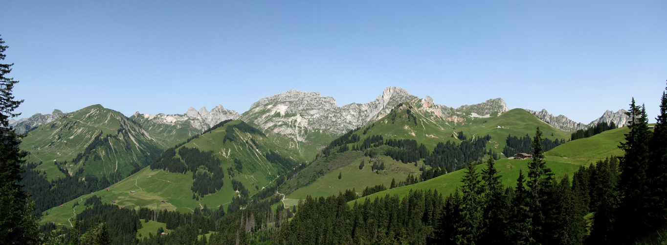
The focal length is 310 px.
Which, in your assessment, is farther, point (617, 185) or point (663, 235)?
point (617, 185)

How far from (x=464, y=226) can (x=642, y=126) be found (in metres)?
29.2

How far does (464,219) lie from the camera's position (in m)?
47.4

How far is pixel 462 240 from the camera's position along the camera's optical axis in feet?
156

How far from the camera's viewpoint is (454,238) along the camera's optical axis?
1949 inches

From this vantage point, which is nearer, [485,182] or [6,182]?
[6,182]

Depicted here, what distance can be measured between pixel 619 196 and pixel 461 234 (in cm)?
2257

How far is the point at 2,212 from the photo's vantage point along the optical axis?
29156 millimetres

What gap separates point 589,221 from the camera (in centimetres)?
7081

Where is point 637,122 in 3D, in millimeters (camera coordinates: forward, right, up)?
(47031, 45497, -37)

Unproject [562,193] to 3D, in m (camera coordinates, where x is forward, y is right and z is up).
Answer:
(49.53, 35.98, -11.20)

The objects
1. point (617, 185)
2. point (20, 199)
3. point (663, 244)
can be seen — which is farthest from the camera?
point (617, 185)

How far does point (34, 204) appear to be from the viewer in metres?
31.5

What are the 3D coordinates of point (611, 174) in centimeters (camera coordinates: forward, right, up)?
(6881, 6079, -1139)

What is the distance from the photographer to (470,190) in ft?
157

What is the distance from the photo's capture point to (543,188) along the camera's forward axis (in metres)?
40.0

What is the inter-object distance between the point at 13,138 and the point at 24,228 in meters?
11.7

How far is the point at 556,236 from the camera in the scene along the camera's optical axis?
131 ft

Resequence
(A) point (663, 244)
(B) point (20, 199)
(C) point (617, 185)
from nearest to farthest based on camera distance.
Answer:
(A) point (663, 244) → (B) point (20, 199) → (C) point (617, 185)

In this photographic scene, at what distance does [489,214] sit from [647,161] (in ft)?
69.3

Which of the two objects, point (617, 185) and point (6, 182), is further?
point (617, 185)

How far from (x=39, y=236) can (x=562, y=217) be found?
62505 mm

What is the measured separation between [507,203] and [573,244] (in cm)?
1316
